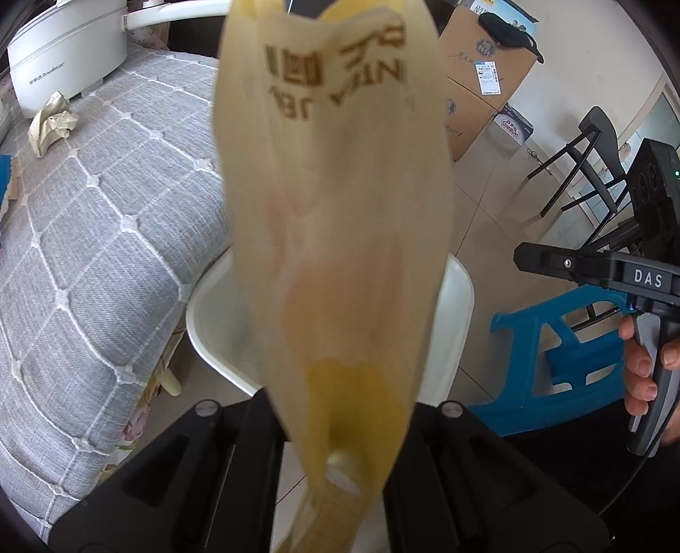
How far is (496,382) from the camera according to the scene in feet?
1.711

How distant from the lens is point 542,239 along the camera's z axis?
944 mm

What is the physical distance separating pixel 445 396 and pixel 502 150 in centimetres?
176.5

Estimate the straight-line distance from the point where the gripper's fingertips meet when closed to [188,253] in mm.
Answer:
102

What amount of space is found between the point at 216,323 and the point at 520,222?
1215mm

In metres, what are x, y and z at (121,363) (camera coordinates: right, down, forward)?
(-0.125, 0.058, 0.112)

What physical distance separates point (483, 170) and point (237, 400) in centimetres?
128.5

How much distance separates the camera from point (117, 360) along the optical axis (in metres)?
0.110

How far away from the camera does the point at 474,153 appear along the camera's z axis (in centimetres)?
108.9

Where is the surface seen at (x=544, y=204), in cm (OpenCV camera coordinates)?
(134.1, -39.3, 117.8)

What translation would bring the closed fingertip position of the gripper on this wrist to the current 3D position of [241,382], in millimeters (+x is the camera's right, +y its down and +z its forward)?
(-59, 43, 29)

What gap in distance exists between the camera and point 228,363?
0.545 feet

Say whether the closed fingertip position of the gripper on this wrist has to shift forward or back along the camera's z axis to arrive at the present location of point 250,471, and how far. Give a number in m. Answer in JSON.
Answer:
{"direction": "back", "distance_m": 0.087}

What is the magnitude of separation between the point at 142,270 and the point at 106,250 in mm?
35

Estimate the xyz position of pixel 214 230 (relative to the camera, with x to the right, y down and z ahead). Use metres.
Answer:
(-0.079, -0.025, 0.166)

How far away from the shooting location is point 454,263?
270mm

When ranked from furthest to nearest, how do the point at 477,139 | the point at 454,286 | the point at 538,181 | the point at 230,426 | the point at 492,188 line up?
the point at 538,181
the point at 477,139
the point at 492,188
the point at 454,286
the point at 230,426

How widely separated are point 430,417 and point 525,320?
0.607 metres

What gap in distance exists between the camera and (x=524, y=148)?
162.1cm

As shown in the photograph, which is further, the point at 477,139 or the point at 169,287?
the point at 477,139

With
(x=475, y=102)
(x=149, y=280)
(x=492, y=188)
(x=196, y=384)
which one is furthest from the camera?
(x=492, y=188)

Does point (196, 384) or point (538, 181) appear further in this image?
point (538, 181)

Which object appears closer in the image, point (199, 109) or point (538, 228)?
point (199, 109)

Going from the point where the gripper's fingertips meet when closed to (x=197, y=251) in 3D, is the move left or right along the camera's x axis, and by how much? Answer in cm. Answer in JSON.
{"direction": "left", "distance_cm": 8.6}

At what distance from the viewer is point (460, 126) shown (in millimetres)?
810

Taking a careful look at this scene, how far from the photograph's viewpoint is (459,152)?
2.952ft

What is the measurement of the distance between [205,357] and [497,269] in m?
0.836
